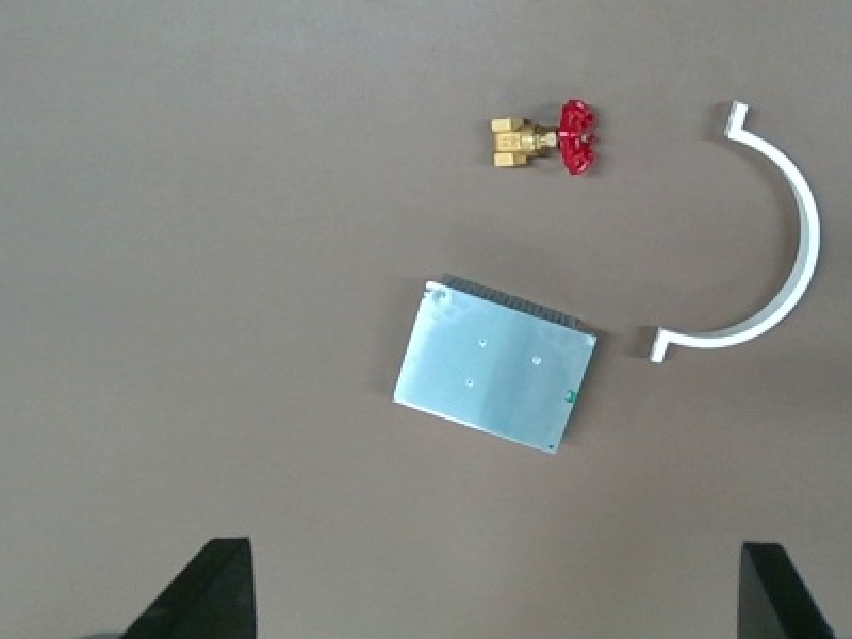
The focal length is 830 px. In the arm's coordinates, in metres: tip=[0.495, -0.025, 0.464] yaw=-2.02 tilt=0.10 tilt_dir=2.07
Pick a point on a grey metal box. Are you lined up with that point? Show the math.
Grey metal box: pixel (495, 369)
Where the gripper would land: (571, 251)
Offset right in the picture ≈ -0.056 m
Offset up in the picture ≈ -0.082 m
Picture right, in the arm's axes = (cos(yaw), sin(yaw)) = (cos(-2.02), sin(-2.02)) = (-0.434, -0.901)
Picture up, in the arm's axes = (-sin(yaw), cos(yaw)) = (0.901, -0.434)
Move = offset right · picture right + offset up · picture up = -0.056 · (-0.434, -0.901) + (-0.082) · (0.901, -0.434) = (-0.050, 0.086) m
Goal = tip + move = (0.495, -0.025) + (-0.050, 0.086) = (0.445, 0.061) m
Distance to move = √((-0.050)² + 0.086²) = 0.099 m
Lined up (within 0.02 m)? 0.099 ≥ 0.02, so no
